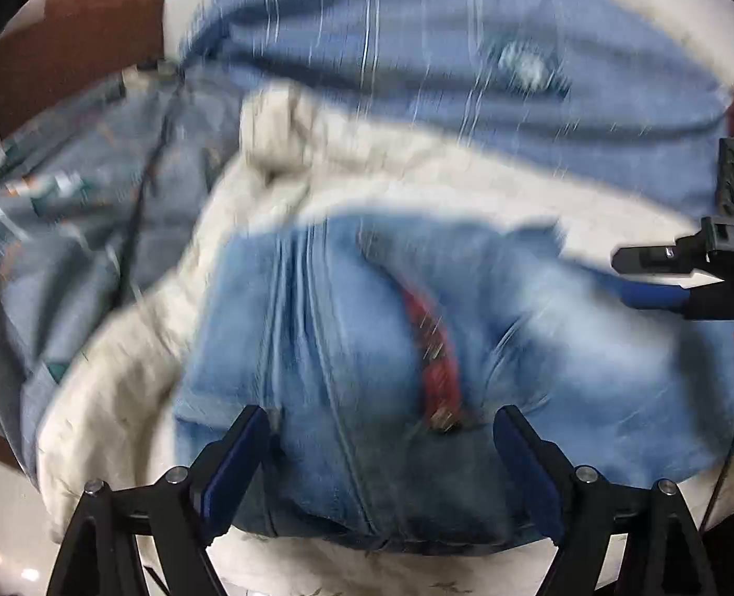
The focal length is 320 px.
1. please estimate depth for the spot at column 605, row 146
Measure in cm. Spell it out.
thirty-eight centimetres
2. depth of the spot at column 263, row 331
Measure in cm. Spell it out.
fourteen centimetres
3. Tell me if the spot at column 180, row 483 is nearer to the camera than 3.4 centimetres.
no
